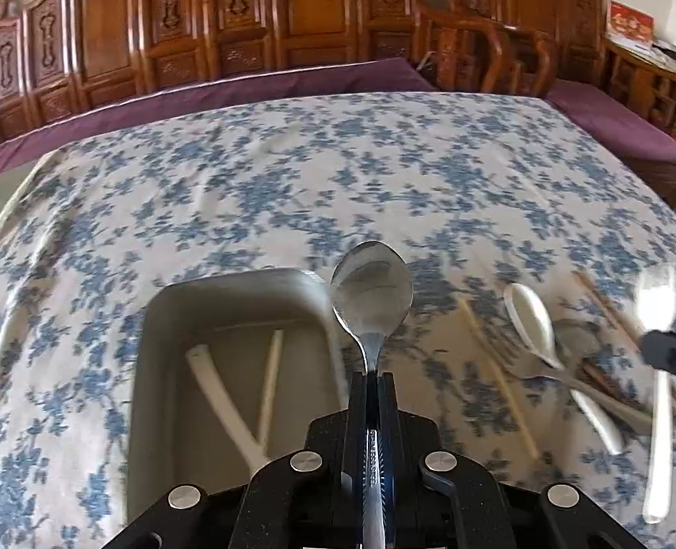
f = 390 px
For the point at x=619, y=332 versus the point at x=354, y=40, closer to the camera is the point at x=619, y=332.
For the point at x=50, y=144 versus the point at x=396, y=350, closer to the camera is the point at x=396, y=350.
For the point at x=298, y=340 versus the point at x=291, y=136, closer to the camera is the point at x=298, y=340.
The camera sees the point at x=90, y=350 at a depth of 278 millimetres.
